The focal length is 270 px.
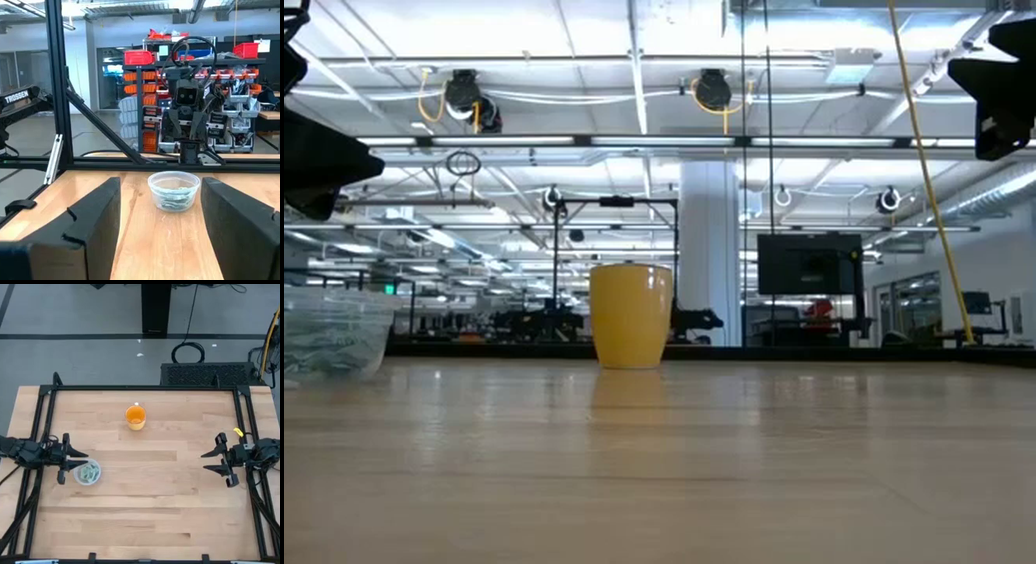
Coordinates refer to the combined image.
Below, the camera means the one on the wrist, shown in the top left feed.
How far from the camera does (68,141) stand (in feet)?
2.508

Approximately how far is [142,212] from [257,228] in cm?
47.1

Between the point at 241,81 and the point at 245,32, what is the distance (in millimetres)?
3451

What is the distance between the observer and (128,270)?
0.361m

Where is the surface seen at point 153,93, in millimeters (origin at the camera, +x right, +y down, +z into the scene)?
(125, -445, 2585)

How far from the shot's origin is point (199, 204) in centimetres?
54.9

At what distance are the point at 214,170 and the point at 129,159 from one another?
0.239 meters

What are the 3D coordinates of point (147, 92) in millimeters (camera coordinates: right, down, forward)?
(70, -463, 2595)

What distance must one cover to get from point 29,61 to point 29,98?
507.1 centimetres

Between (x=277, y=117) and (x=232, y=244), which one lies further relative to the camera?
(x=277, y=117)

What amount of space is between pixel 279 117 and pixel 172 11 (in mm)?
3825

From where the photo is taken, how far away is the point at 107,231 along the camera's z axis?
7.8 centimetres

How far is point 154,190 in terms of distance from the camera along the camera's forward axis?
0.507m

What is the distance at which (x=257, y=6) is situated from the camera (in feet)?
15.723

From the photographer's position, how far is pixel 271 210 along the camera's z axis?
2.99 inches

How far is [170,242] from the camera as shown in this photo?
1.389ft

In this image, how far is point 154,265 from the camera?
0.372 m

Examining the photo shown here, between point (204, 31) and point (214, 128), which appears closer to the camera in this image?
point (214, 128)

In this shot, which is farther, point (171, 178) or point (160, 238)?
point (171, 178)

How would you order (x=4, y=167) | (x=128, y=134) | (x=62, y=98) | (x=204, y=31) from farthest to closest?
(x=204, y=31) → (x=128, y=134) → (x=4, y=167) → (x=62, y=98)

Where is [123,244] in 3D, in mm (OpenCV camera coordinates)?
(-26, 166, 420)

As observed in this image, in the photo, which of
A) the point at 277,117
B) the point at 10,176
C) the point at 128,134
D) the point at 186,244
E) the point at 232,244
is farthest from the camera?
the point at 10,176

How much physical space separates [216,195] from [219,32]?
5.568 metres
